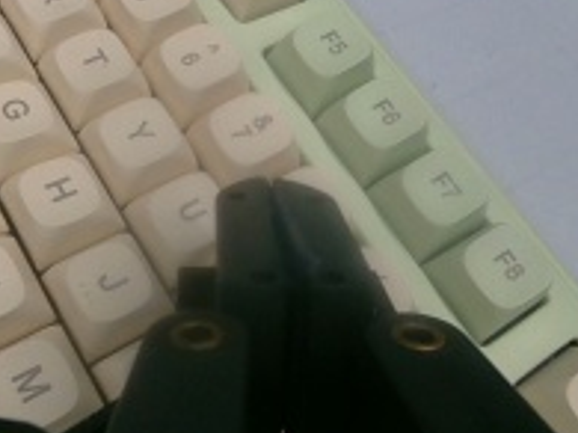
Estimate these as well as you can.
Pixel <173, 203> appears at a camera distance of 12 cm.
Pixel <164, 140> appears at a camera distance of 12 cm.
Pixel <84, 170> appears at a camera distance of 11 cm.
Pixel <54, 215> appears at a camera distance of 11 cm.
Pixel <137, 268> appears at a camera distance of 11 cm.
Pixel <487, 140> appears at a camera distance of 19 cm.
